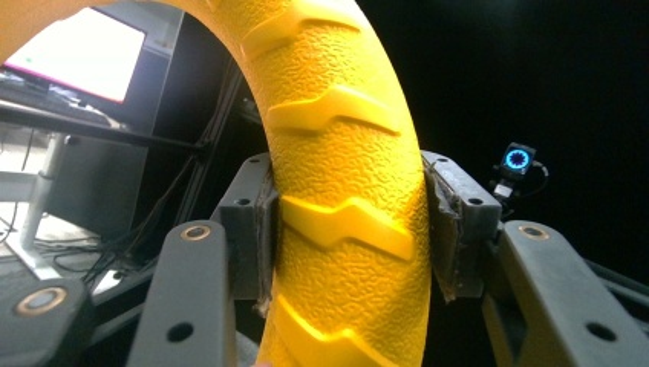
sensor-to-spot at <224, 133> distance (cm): 139.4
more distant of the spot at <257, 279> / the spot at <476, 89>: spot at <476, 89>
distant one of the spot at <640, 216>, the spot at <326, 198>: spot at <640, 216>
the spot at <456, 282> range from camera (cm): 8.2
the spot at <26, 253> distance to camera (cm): 153.2
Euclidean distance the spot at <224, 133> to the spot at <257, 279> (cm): 139.5
